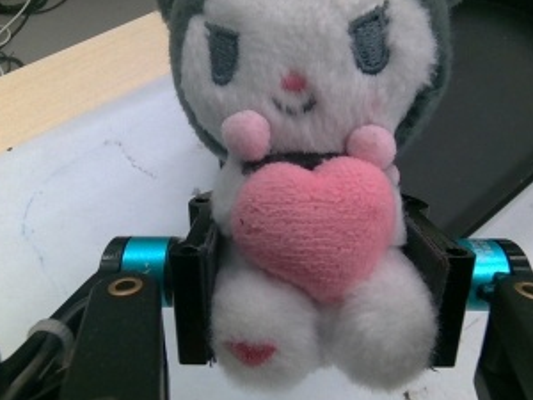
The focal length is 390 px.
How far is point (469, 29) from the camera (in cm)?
30.2
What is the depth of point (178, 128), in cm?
25.2
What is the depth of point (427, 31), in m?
0.060
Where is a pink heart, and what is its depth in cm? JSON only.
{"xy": [317, 224], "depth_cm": 5.7}
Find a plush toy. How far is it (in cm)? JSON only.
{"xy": [315, 180], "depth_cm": 5.9}
